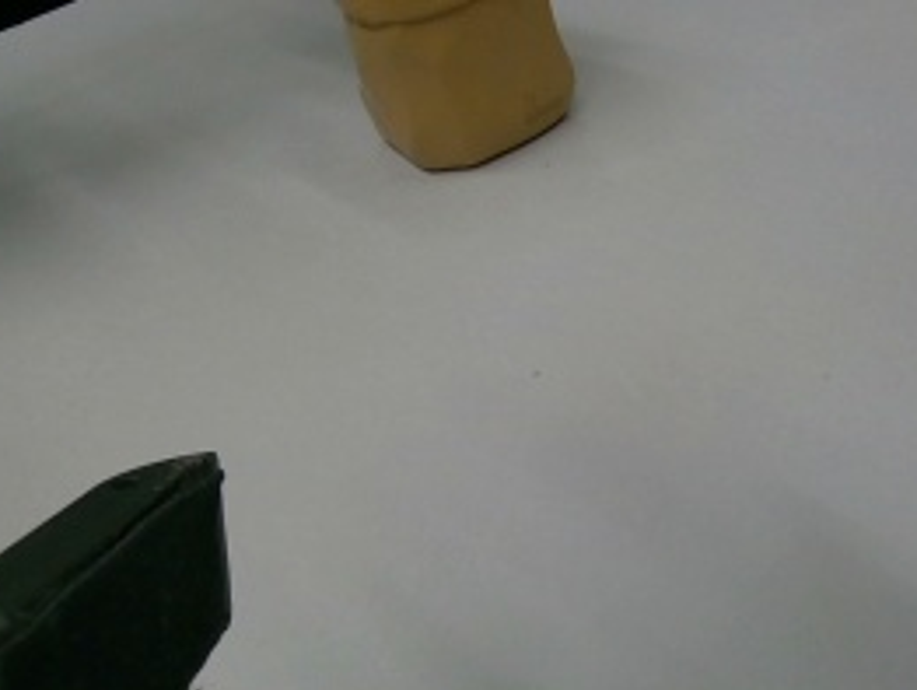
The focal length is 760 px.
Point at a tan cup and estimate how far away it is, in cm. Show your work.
Pixel: (456, 68)
Edges: (362, 85), (572, 85)
Apparent size = 572 - 362 = 210 px
Real size ≈ 8.1 cm
Distance = focal length × real size / apparent size = 760 × 8.1 / 210 = 29.3 cm
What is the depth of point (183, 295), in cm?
27.5
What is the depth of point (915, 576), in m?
0.16
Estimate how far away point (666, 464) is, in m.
0.19
